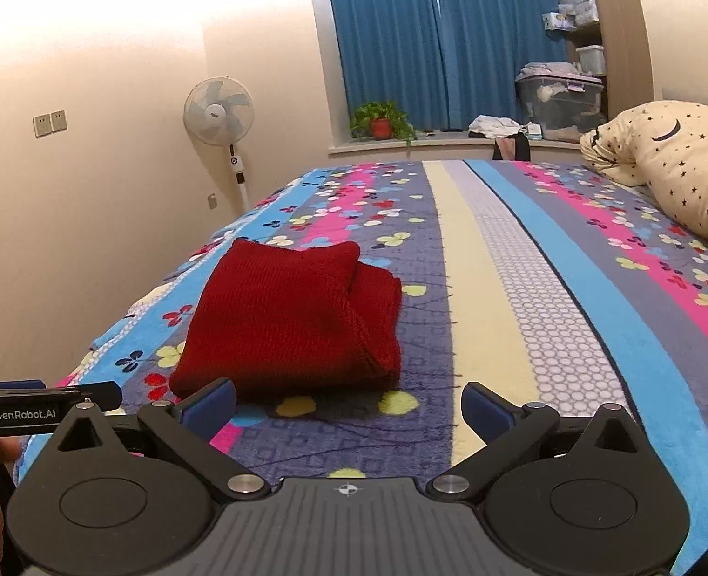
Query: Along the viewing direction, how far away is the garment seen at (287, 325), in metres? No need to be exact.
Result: 0.38 m.
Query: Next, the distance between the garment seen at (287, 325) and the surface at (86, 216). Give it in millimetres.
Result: 1431 mm.
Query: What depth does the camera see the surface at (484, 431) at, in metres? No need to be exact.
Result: 0.10 m.
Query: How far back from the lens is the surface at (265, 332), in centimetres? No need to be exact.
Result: 38 cm.
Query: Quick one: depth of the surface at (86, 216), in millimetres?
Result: 1198 mm.
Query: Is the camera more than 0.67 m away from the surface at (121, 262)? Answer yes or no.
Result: Yes.
